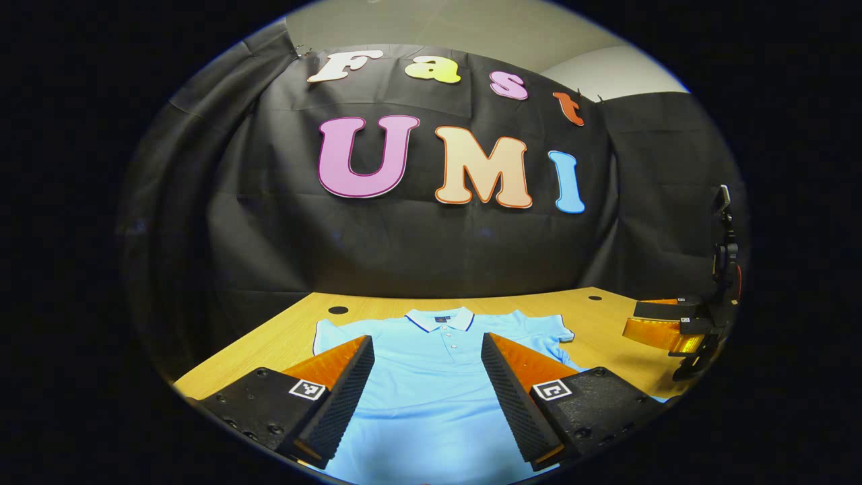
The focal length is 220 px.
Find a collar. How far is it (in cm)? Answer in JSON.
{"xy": [462, 315], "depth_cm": 49.3}
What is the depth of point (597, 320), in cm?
39.0
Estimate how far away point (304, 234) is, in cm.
58.0
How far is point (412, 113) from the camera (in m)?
0.587
